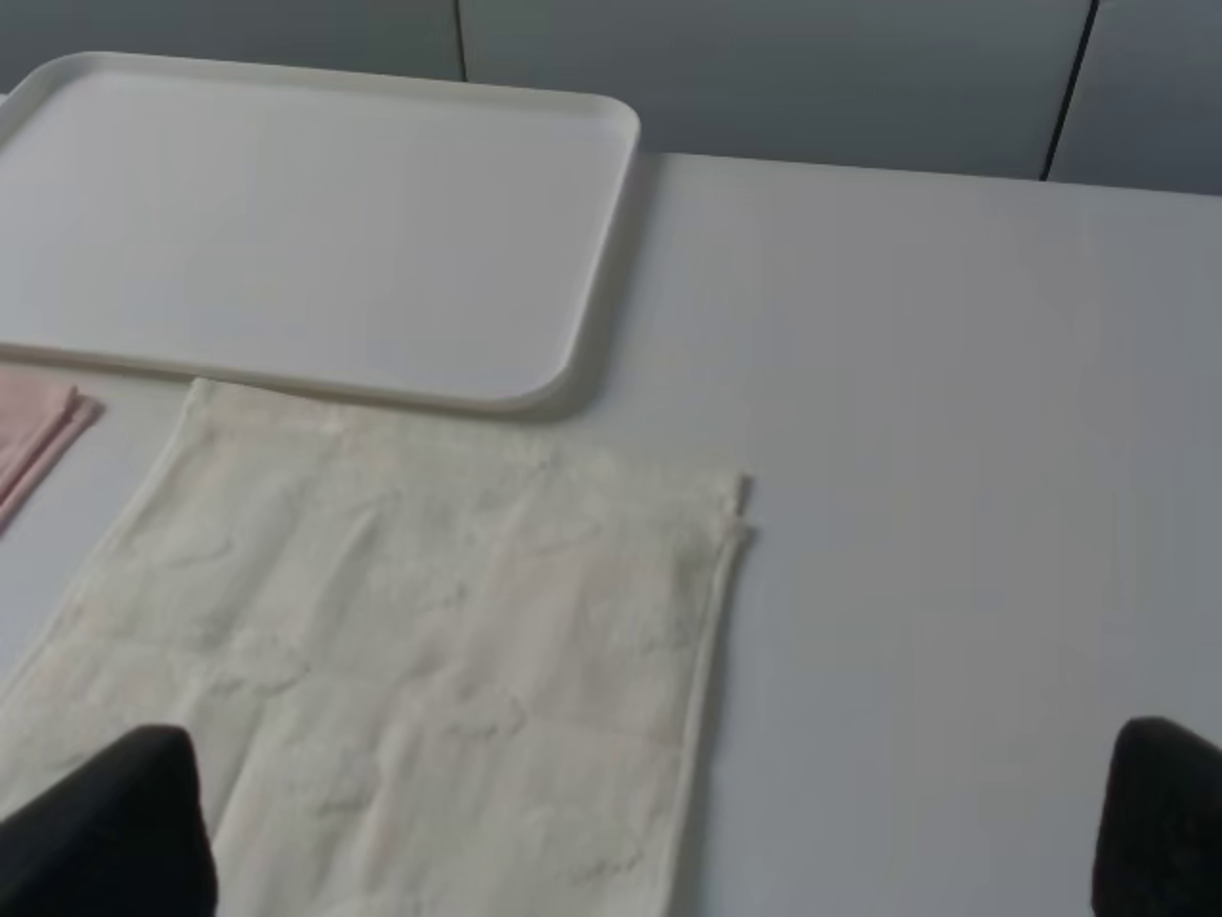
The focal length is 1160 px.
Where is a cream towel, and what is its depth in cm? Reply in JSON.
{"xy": [422, 652], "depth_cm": 43.6}
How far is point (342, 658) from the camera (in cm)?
43.5
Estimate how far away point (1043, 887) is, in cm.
38.3
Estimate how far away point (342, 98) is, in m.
0.706
